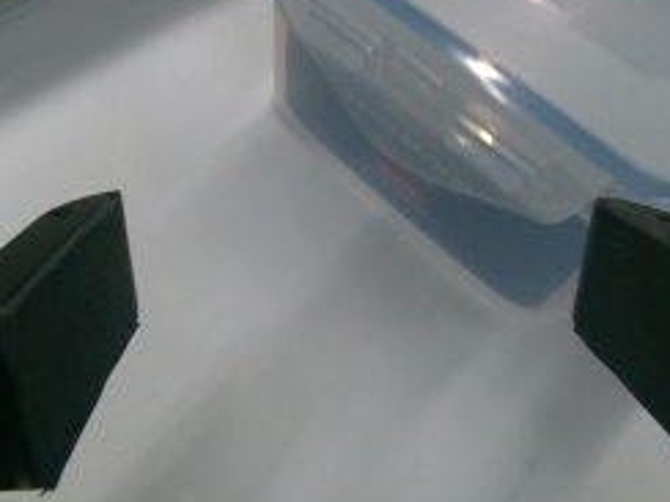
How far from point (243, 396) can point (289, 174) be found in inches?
2.72

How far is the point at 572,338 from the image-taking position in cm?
16.7

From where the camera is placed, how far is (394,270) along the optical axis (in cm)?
17.1

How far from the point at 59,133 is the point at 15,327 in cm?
13.0

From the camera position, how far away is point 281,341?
0.156 metres

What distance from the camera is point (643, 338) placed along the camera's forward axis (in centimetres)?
9.6

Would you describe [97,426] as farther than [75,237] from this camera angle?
Yes

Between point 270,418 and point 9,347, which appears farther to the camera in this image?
point 270,418

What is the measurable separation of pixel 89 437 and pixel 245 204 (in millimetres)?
75

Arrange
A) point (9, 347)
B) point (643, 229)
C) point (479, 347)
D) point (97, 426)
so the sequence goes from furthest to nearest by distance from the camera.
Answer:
point (479, 347) > point (97, 426) > point (643, 229) > point (9, 347)

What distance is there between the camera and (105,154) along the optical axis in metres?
0.178

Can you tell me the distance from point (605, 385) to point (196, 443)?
10.8 cm

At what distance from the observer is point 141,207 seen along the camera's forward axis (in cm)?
17.0

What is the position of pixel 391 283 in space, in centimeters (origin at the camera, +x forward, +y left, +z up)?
(16.8, -1.6, -0.9)

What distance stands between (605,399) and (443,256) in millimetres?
57

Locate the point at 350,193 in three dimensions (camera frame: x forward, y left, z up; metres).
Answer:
(0.181, -0.004, 0.018)

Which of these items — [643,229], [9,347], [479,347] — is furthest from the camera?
[479,347]

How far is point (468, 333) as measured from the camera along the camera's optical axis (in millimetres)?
164

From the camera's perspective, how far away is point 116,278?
0.095 m

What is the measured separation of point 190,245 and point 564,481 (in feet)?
0.375

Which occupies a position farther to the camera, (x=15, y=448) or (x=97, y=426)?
(x=97, y=426)

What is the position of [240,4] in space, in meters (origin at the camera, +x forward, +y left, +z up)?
(0.215, 0.035, 0.090)

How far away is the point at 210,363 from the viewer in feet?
0.497
